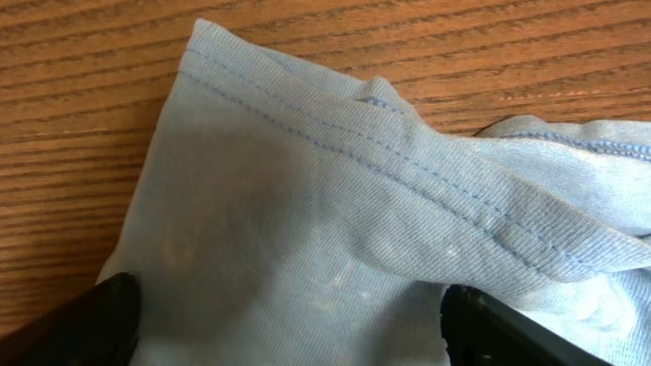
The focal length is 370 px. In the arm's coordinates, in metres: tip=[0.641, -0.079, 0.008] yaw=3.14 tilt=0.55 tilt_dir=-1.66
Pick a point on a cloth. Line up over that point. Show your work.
Cloth: pixel (316, 213)
Spot straight below the gripper: (290, 294)
Offset right in the image ≈ 0.007 m
Offset up in the image ≈ 0.022 m
Image right, in the arm's axes = (cos(yaw), sin(yaw)) = (cos(3.14), sin(3.14)) = (-1.000, 0.002)
Image up, in the arm's axes = (-sin(yaw), cos(yaw)) = (-0.002, -1.000)
Move = offset right × image right + offset up × image up = 0.007 × (-1.000, 0.002) + 0.022 × (-0.002, -1.000) = (-0.007, -0.022) m
Goal = tip + move = (0.641, -0.079) + (-0.007, -0.022) = (0.634, -0.101) m
Length of the move = √((-0.007)² + (-0.022)²) = 0.023 m
Already lined up (within 0.02 m)? 0.023 ≥ 0.02, so no
